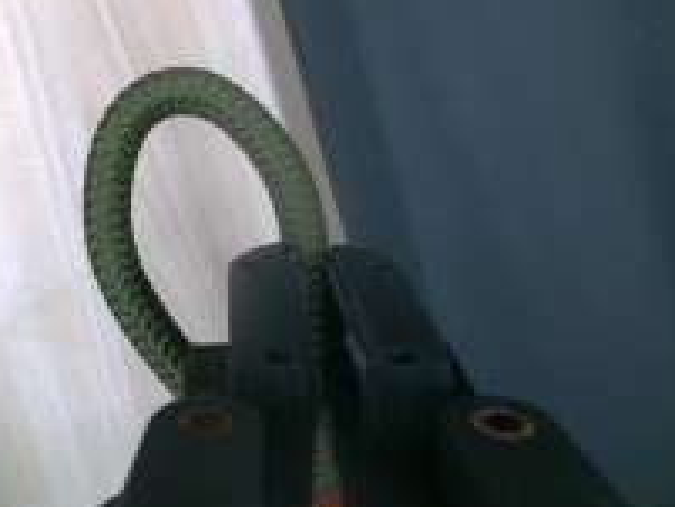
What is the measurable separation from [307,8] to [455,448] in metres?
0.154

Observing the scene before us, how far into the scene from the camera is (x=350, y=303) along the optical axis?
0.307 ft

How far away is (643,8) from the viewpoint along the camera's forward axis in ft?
0.656

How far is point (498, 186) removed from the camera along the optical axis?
20.5 centimetres

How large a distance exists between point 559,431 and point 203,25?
0.161m

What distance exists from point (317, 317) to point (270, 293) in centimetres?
1.6

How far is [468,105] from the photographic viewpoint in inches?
7.96

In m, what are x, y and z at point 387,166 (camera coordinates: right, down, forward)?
(0.013, -0.024, 0.204)

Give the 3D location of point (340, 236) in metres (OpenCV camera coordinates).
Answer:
(0.000, -0.005, 0.205)

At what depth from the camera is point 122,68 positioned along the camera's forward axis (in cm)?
20.0

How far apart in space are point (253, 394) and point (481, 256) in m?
0.139

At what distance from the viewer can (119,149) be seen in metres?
0.098

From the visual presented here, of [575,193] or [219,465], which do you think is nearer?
[219,465]

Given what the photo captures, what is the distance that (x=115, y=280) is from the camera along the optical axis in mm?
100

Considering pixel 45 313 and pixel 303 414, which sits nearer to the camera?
pixel 303 414

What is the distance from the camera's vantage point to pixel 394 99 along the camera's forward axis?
20.1cm

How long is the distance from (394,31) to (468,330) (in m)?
0.084

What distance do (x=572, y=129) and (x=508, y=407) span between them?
144 millimetres

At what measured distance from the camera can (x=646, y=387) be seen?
213 mm

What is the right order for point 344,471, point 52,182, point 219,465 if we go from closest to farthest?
point 219,465
point 344,471
point 52,182

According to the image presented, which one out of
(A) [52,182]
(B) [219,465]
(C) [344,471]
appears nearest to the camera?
(B) [219,465]

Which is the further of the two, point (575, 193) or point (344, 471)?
point (575, 193)

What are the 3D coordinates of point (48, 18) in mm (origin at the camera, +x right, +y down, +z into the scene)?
(-81, -66, 197)
